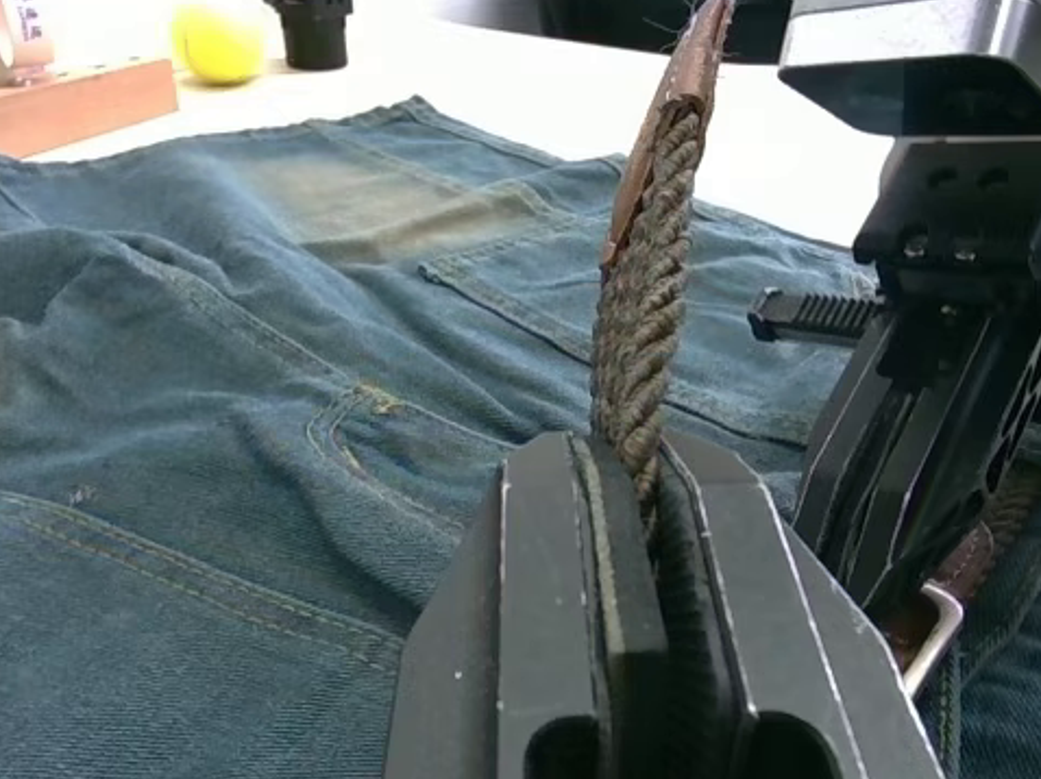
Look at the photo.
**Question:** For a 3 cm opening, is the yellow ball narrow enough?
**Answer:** no

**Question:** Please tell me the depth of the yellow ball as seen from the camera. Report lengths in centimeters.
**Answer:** 61.9

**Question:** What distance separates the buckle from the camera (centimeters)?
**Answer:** 17.6

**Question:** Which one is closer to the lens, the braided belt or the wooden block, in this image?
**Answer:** braided belt

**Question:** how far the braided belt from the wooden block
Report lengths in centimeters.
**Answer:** 52.8

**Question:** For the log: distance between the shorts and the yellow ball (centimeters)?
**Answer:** 52.4

